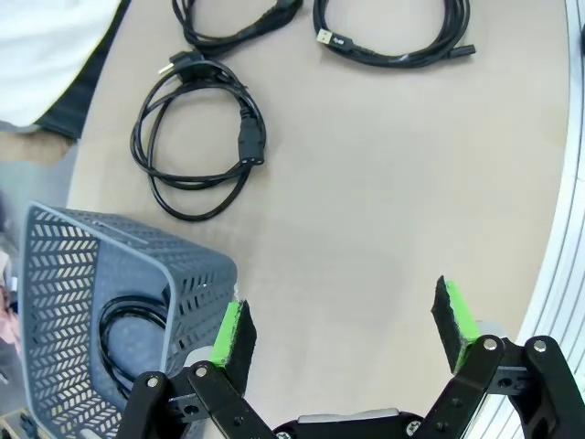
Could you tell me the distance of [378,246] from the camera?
30.4 centimetres

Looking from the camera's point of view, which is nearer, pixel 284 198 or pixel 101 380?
pixel 284 198

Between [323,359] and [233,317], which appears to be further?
[323,359]

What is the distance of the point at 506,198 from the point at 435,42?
0.169 metres

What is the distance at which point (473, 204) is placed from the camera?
28.1 centimetres

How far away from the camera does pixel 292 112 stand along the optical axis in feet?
1.064

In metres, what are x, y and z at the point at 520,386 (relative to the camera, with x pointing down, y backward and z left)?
(0.054, -0.082, -0.075)

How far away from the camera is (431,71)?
288mm

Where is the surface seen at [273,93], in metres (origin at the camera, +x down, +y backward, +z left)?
(-0.137, -0.329, 0.021)

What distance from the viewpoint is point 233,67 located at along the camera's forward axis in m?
0.341

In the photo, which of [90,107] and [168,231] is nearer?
[168,231]

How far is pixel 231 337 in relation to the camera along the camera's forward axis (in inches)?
4.57

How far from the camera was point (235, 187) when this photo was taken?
335 millimetres

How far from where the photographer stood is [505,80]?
0.879ft

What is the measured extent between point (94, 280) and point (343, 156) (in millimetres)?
355

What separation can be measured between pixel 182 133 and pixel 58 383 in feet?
1.259

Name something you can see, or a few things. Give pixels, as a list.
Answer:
- coiled cable (123, 305)

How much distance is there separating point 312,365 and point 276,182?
0.190 m
